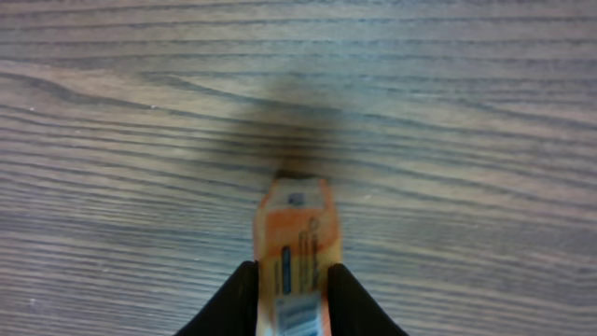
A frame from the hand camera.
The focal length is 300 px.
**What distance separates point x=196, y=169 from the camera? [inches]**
5.6 inches

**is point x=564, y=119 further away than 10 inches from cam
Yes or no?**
no

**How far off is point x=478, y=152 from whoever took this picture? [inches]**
5.3 inches

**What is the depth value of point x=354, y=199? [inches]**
5.5 inches

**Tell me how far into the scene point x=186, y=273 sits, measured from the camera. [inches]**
5.8 inches

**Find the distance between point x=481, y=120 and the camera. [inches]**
5.3 inches

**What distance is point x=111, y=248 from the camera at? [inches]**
5.8 inches

